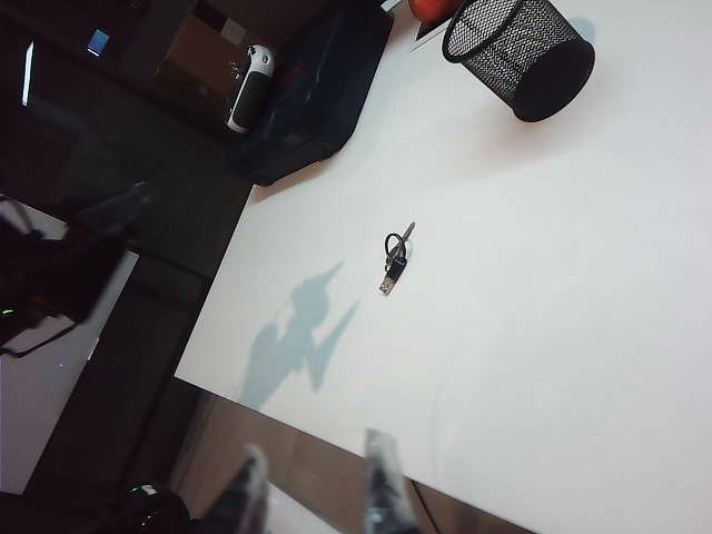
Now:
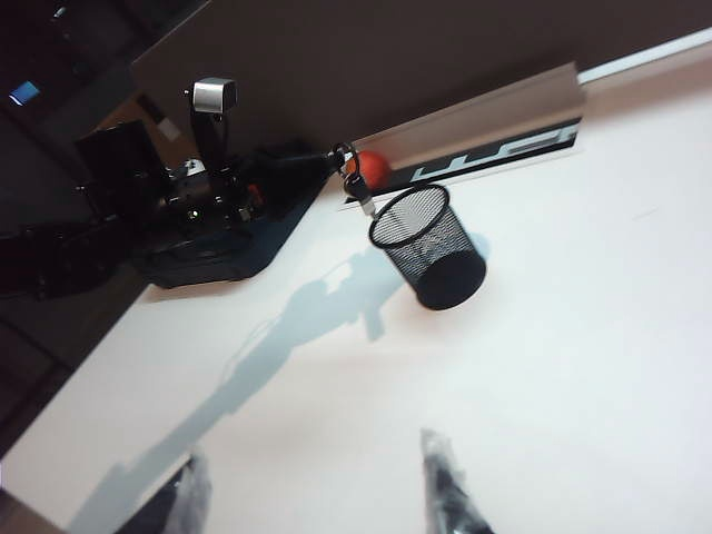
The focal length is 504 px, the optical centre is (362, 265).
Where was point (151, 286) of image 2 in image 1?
[255, 187]
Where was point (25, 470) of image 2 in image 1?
[196, 365]
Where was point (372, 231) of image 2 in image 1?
[446, 47]
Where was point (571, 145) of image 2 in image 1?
out of view
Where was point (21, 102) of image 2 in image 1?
[98, 53]
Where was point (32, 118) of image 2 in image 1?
[111, 64]
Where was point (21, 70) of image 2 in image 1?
[85, 18]
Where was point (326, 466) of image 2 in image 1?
[448, 306]
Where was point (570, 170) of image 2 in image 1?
out of view
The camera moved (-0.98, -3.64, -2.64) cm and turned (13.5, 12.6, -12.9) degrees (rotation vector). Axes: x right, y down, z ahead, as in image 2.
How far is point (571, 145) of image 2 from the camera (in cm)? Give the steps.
Same point in image 1: out of view, so can't triangulate
Estimated depth: about 59.5 cm
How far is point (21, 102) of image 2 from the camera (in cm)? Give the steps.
Same point in image 1: (98, 53)
Lens distortion: small
With the camera's turn undone = (98, 53) rotated by (-13.5, -12.6, 12.9) degrees = (16, 96)
Parallax in y = 96 - 102 = -6 px, too small to triangulate
Estimated depth: about 277.3 cm
